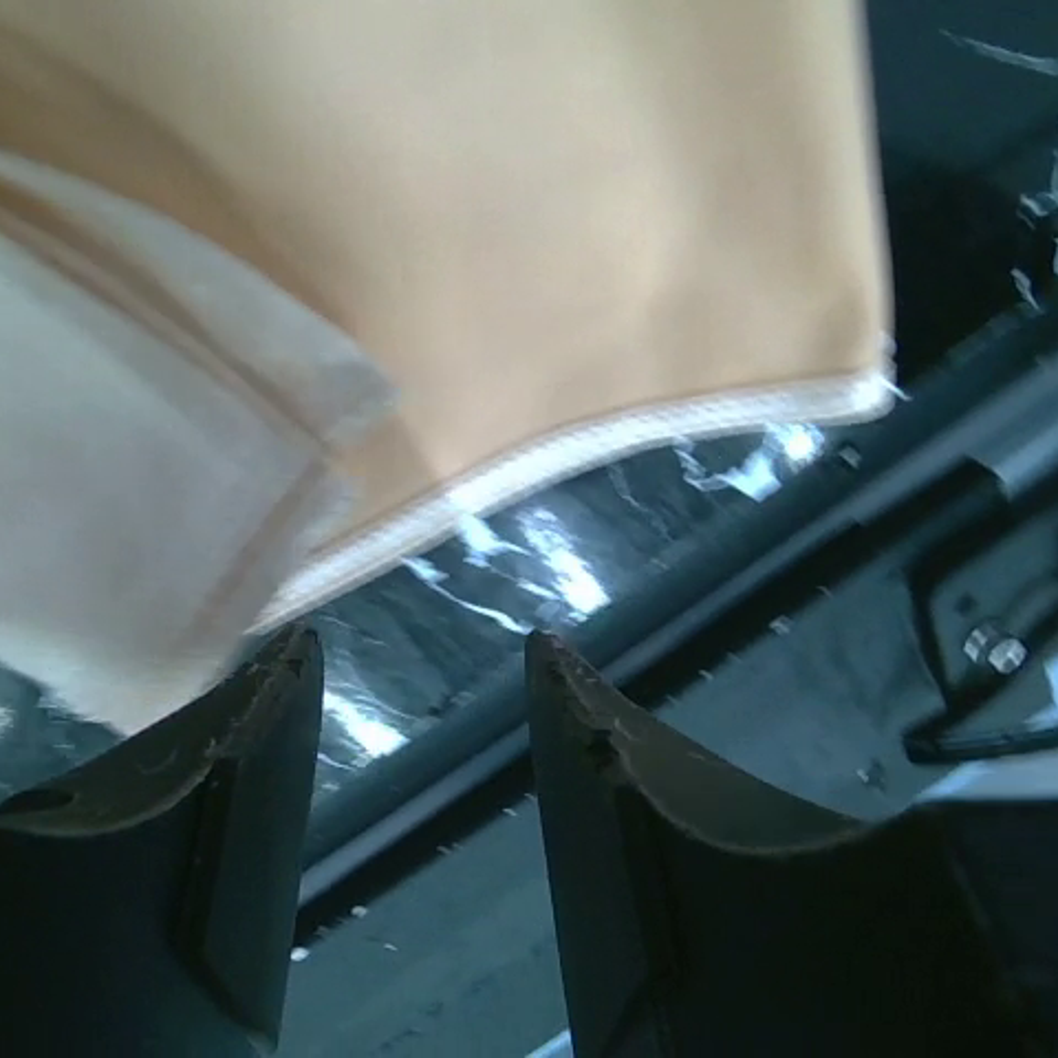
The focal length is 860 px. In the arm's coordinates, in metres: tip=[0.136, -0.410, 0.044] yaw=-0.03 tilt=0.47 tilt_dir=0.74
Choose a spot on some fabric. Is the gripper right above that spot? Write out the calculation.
Fabric: at (591, 221)
Going straight down, the gripper lands at: (381, 562)
Offset right in the image ≈ 0.038 m
Offset up in the image ≈ 0.064 m
Image right, in the arm's axes = (cos(yaw), sin(yaw)) = (cos(-0.03), sin(-0.03)) = (1.000, -0.030)
Image up, in the arm's axes = (-sin(yaw), cos(yaw)) = (0.030, 1.000)
Move = offset right × image right + offset up × image up = 0.038 × (1.000, -0.030) + 0.064 × (0.030, 1.000) = (0.040, 0.063) m
Target = tip + move = (0.136, -0.410) + (0.040, 0.063) = (0.176, -0.347) m
Distance to move = √(0.040² + 0.063²) = 0.075 m
Lined up (within 0.02 m)? 0.075 ≥ 0.02, so no
